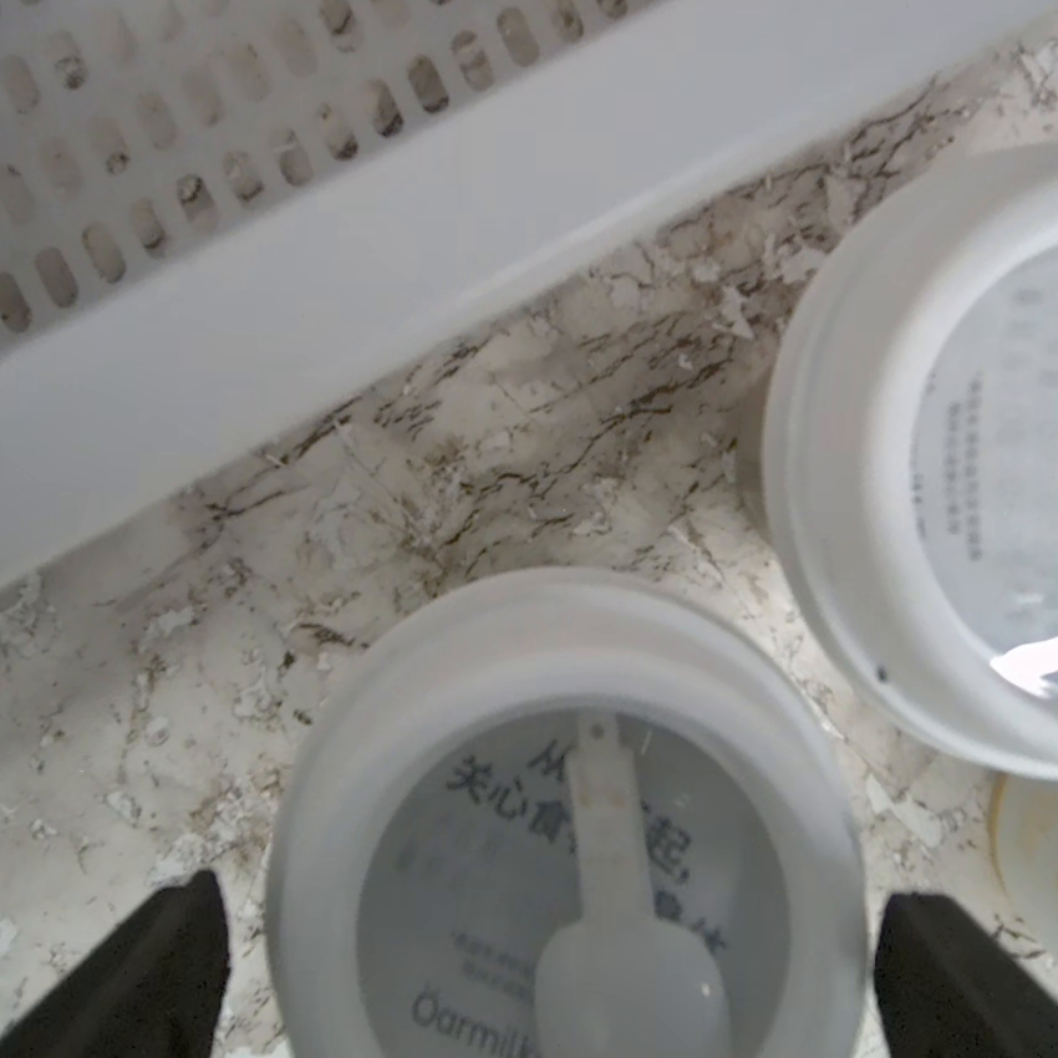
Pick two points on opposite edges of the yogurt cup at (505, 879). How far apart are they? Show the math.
True span ≈ 6.5 cm
Edge pixels: (269, 879), (863, 879)
Span in pixels = 863 - 269 = 594 px
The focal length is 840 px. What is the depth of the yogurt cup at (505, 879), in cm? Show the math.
Depth = focal length × true span / span in pixels = 840 × 6.5 / 594 = 9.2 cm
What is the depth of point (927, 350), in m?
0.088
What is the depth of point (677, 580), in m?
0.170
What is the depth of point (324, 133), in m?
0.161
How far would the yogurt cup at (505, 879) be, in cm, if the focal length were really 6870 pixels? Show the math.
Depth = focal length × true span / span in pixels = 6870 × 6.5 / 594 = 75.2 cm
